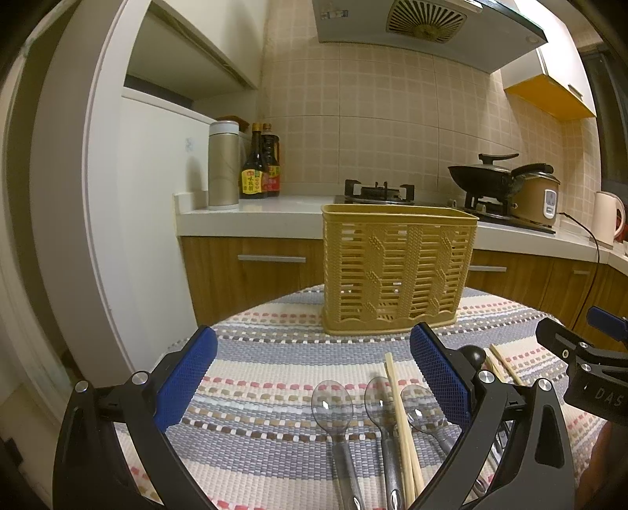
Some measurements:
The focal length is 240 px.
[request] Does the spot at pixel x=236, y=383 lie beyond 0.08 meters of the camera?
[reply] Yes
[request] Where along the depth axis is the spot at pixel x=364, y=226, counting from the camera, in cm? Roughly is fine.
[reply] The camera is 24 centimeters from the spot at pixel x=364, y=226.
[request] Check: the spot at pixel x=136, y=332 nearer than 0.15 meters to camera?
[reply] No
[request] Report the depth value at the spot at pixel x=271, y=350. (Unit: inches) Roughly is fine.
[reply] Looks like 10 inches.
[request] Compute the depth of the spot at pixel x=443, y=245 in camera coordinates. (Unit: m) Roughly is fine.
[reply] The camera is 0.25 meters from the spot at pixel x=443, y=245.
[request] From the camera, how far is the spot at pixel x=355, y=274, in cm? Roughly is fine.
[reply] It's about 26 centimeters away.
